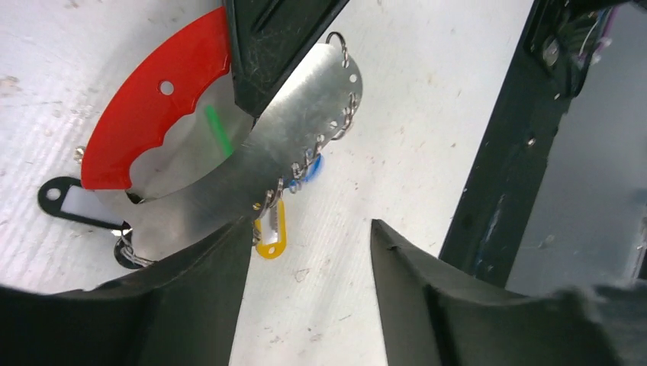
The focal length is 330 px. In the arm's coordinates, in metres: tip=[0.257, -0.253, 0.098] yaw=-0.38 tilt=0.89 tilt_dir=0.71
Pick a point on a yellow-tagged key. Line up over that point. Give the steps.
Yellow-tagged key: pixel (270, 224)
Spot straight below the gripper: (249, 196)
Gap right in the picture ≈ 0.015 m
Gap up in the picture ≈ -0.021 m
Picture right, in the arm's axes = (cos(yaw), sin(yaw)) = (cos(-0.38), sin(-0.38)) = (0.929, -0.371)
Picture up, in the arm's axes = (-sin(yaw), cos(yaw)) = (0.371, 0.929)
Move = gap right · picture right + gap up · picture up = 0.015 · (0.929, -0.371) + (-0.021) · (0.371, 0.929) = (0.006, -0.025) m
Target = tip + move = (0.257, -0.253) + (0.006, -0.025) = (0.263, -0.278) m
Distance to move = √(0.006² + (-0.025)²) = 0.026 m
Lined up to begin with (within 0.02 m)? 0.026 ≥ 0.02, so no
